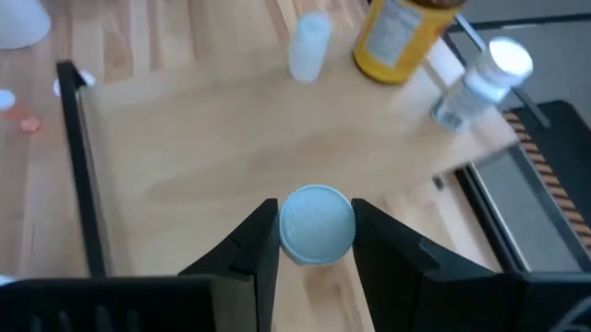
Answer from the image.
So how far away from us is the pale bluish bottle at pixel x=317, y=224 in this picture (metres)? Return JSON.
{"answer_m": 0.100}
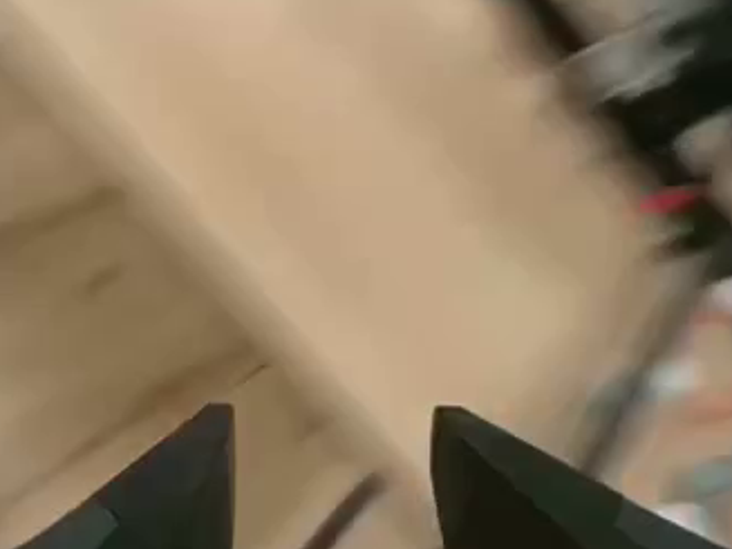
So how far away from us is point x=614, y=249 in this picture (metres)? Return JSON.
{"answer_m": 0.334}
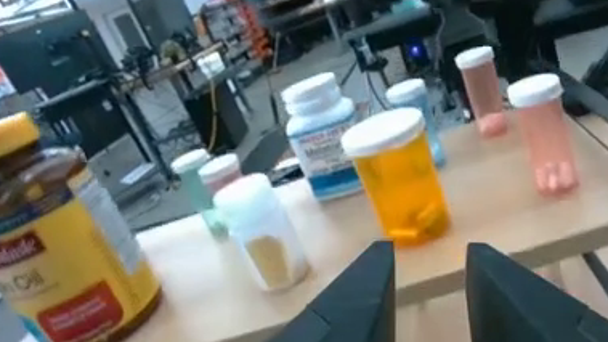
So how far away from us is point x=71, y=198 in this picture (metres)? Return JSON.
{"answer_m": 0.338}
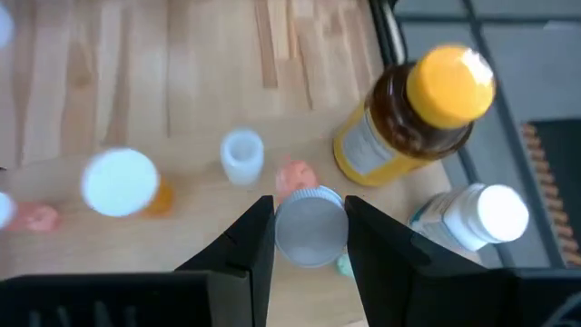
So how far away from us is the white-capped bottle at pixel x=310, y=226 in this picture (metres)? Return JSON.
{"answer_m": 0.102}
